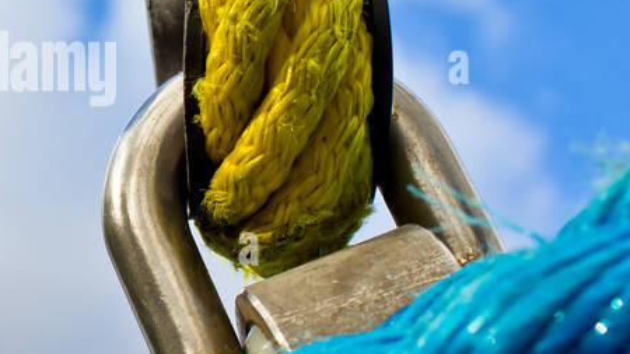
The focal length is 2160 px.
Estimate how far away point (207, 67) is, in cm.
27.2
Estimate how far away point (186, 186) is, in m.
0.275
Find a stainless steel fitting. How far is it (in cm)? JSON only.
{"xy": [283, 295], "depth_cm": 25.2}
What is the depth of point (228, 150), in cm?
27.2
